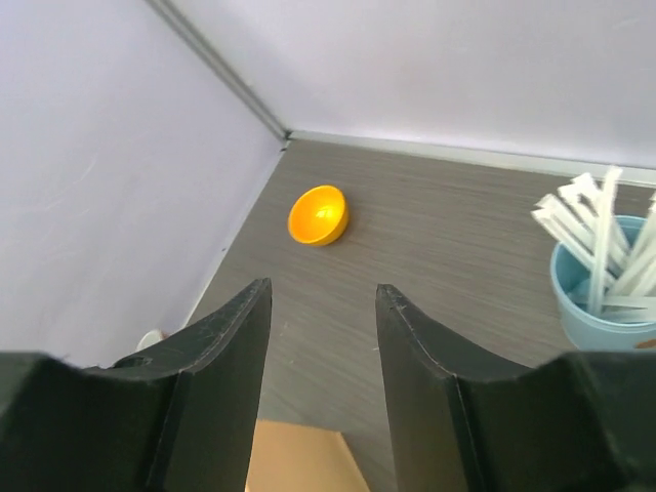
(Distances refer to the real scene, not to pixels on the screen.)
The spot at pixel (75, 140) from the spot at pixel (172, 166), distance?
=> 0.177 meters
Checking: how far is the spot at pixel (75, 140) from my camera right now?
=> 0.667 meters
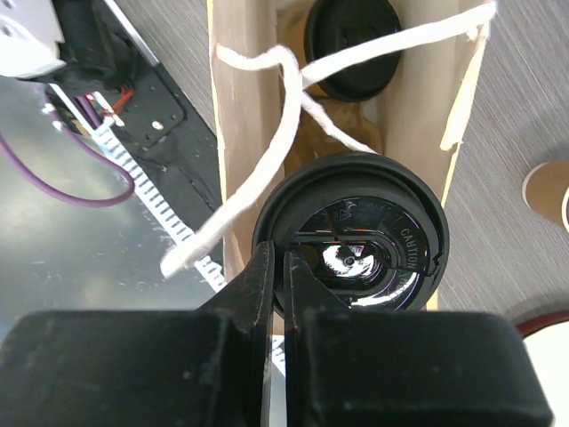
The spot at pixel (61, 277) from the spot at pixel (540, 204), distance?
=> 0.607 meters
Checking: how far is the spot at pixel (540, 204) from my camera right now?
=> 0.370 meters
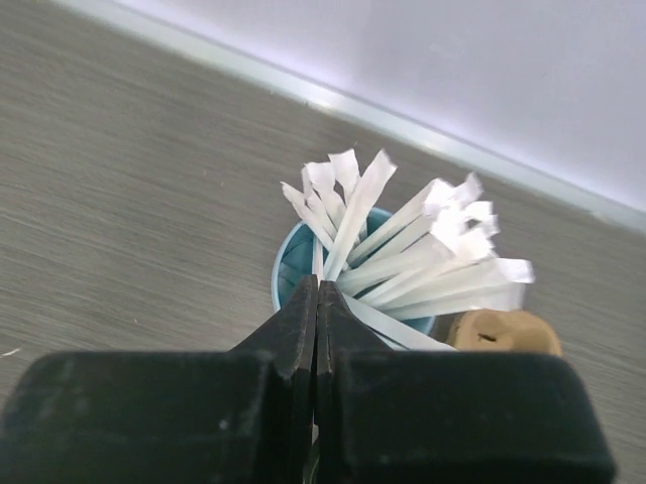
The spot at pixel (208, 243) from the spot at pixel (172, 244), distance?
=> 0.034 meters
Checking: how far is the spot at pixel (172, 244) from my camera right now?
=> 0.382 meters
